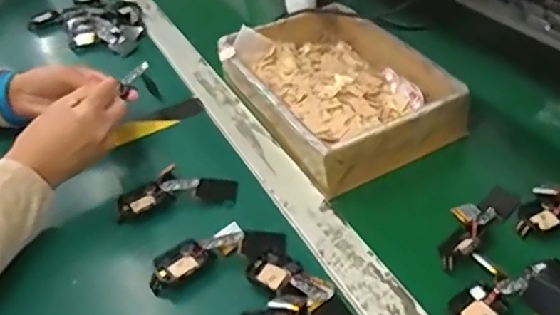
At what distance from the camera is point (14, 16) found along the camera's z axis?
0.976 metres

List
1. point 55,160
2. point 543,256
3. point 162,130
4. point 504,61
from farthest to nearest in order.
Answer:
point 504,61
point 162,130
point 55,160
point 543,256

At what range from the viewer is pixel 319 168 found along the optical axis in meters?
0.520

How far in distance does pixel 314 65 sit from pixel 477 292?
36.2 cm

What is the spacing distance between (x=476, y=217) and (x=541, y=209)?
5.8cm

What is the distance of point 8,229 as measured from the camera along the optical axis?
49.4 cm

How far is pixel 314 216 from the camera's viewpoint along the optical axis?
50.7 cm

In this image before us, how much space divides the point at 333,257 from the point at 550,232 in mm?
183

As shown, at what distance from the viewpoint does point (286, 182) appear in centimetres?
54.8

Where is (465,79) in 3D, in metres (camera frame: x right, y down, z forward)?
(0.297, -0.123, 0.846)

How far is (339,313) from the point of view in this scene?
0.418 m

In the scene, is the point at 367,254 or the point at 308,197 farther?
the point at 308,197

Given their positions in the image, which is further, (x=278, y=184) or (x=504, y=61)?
(x=504, y=61)

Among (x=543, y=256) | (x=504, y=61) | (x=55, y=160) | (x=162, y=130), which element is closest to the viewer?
(x=543, y=256)

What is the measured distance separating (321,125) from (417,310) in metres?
0.214

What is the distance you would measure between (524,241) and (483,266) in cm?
5.2

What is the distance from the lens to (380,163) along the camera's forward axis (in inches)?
21.07

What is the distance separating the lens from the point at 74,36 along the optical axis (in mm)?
832

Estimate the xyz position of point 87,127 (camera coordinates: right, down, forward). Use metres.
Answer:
(-0.170, -0.028, 0.521)

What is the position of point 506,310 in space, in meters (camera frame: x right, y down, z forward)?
(0.166, 0.111, 0.401)

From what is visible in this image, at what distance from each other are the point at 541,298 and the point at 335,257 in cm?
16.0

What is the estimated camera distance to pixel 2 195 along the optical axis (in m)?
0.489
